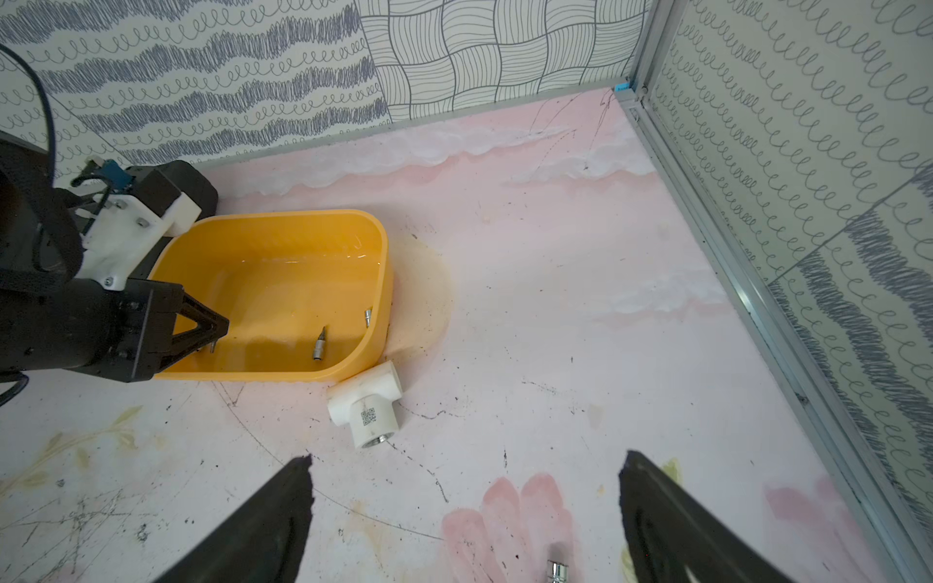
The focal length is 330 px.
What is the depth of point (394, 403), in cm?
31.0
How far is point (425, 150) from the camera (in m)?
0.462
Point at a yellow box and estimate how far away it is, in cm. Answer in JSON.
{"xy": [293, 274], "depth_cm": 38.5}
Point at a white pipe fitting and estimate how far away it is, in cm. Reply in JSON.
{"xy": [361, 397], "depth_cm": 28.0}
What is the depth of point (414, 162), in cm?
45.3
